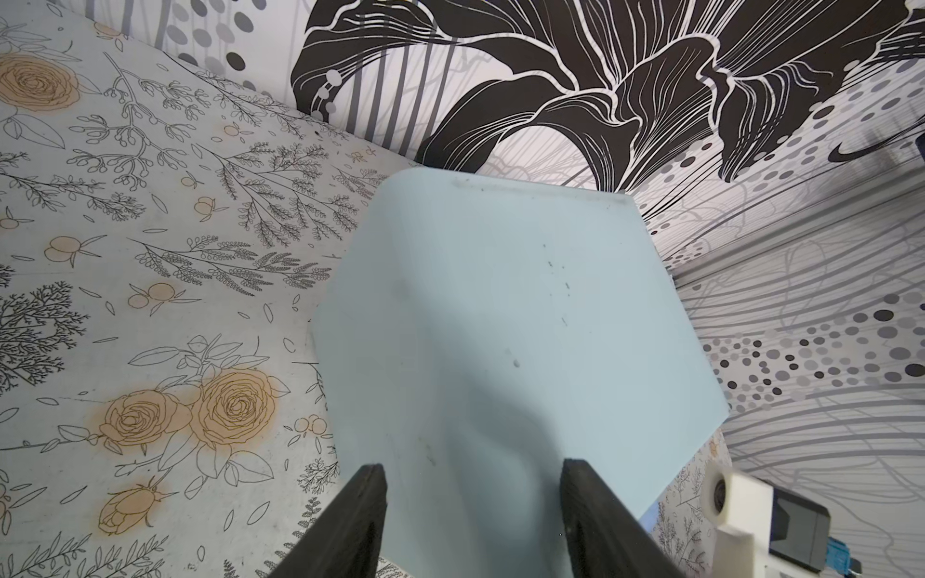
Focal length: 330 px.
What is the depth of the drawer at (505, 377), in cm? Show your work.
Real size ≈ 10.6 cm
Edges: (410, 169), (558, 492)
Size in the image = √((558 - 410)² + (492 - 169)²) = 355 px
Distance = focal length × real size / size in the image = 330 × 10.6 / 355 = 9.9 cm
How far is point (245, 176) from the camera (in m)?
0.243
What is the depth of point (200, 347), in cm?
19.3
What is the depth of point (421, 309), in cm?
10.2
